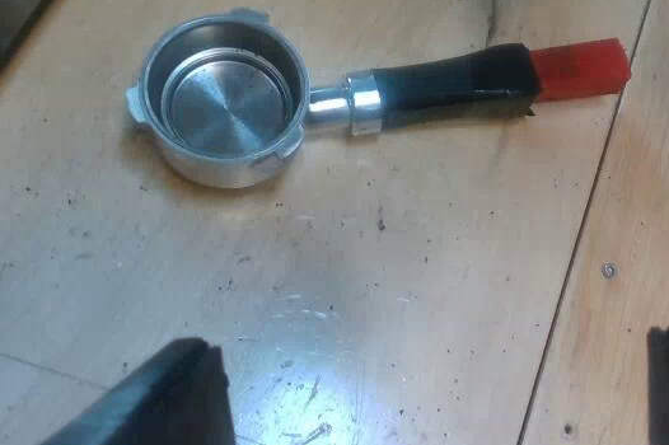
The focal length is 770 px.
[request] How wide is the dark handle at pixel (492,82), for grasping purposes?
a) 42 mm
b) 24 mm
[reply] b) 24 mm
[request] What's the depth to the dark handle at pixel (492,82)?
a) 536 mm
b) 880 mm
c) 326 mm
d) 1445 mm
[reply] c) 326 mm
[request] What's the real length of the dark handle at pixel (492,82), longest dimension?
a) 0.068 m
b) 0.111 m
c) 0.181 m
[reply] a) 0.068 m
